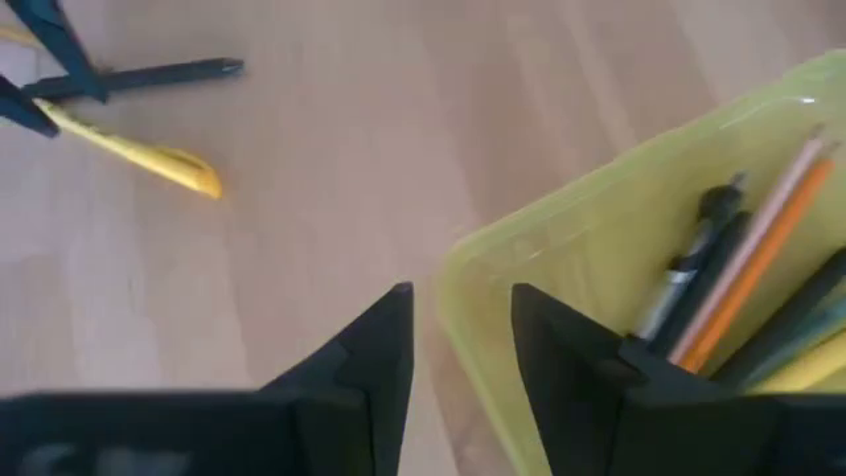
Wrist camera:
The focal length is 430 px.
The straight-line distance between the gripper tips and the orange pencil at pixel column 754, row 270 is 7 inches.
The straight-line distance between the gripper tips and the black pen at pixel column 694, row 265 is 6 inches.
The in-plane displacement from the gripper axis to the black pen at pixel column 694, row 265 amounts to 5 inches right and 1 inch down.
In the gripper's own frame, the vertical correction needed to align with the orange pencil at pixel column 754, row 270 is 1 inch down.
